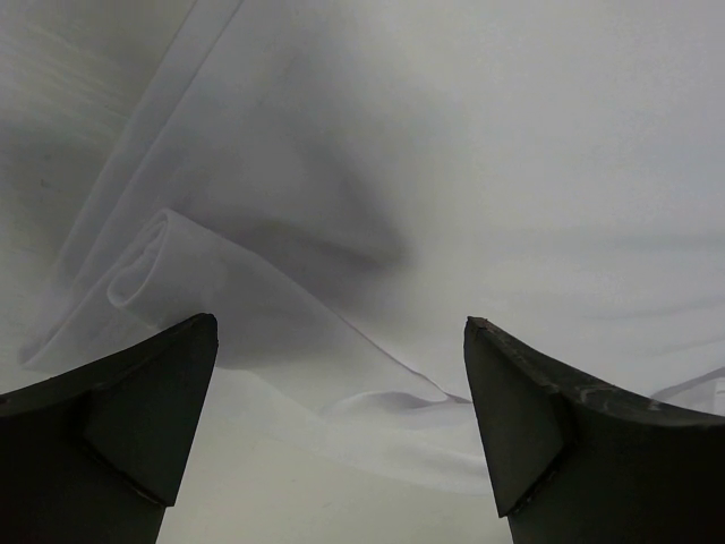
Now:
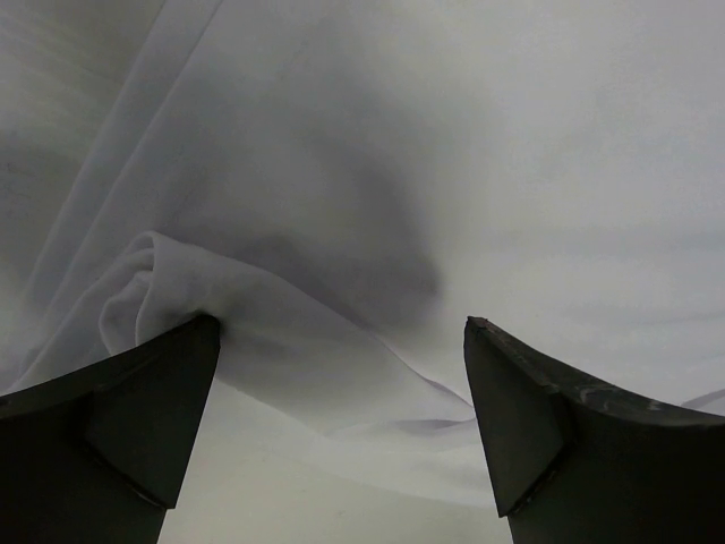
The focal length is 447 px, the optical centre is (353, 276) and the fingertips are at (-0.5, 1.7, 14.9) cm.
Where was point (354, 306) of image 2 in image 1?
[333, 294]
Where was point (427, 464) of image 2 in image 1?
[407, 447]
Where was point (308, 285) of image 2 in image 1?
[293, 271]
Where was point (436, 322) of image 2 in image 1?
[407, 309]
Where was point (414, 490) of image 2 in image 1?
[396, 474]
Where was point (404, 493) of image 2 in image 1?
[388, 478]
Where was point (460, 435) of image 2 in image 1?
[430, 417]
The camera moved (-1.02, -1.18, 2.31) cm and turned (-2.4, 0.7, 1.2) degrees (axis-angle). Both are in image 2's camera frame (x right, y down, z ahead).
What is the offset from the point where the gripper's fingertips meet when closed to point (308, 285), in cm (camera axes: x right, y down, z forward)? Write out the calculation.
In image 1: (293, 271)
Lens distortion: small
Corrected for the turn = (293, 271) rotated by (2.4, -0.7, -1.2) degrees = (287, 254)
Parallax in y = 254 - 285 = -31 px
Pixels from centre = 254 - 276 = -22 px
Depth = (focal length * move down - pixels from centre * move ahead) / parallax = (447 * (-1.18) - (-22) * 2.31) / (-31) = (-527.46 - (-50.82)) / (-31) = -476.64 / (-31) = 15.4 cm
Right of the camera = (x - centre x) * depth / focal length = (308 - 353) * 15.4 / 447 = -1.6 cm
Down from the camera = (y - centre y) * depth / focal length = (285 - 276) * 15.4 / 447 = 0.3 cm
Offset = (right, down, depth) - fingertips = (-1.6, 0.3, 15.4) - (-0.5, 1.7, 14.9) = (-1.1, -1.4, 0.5) cm
Would closing now pinch that exact spot? maybe
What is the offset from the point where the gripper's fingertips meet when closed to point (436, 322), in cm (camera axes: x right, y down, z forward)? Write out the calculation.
In image 1: (407, 309)
Lens distortion: small
Corrected for the turn = (407, 309) rotated by (2.4, -0.7, -1.2) degrees = (402, 289)
Parallax in x = 402 - 436 = -34 px
Pixels from centre = 402 - 353 = 49 px
Depth = (focal length * move right - pixels from centre * move ahead) / parallax = (447 * (-1.02) - 49 * 2.31) / (-34) = (-455.94 - 113.19) / (-34) = -569.13 / (-34) = 16.7 cm
Right of the camera = (x - centre x) * depth / focal length = (436 - 353) * 16.7 / 447 = 3.1 cm
Down from the camera = (y - centre y) * depth / focal length = (322 - 276) * 16.7 / 447 = 1.7 cm
Offset = (right, down, depth) - fingertips = (3.1, 1.7, 16.7) - (-0.5, 1.7, 14.9) = (3.6, 0.0, 1.8) cm
Would closing now pinch that exact spot? maybe
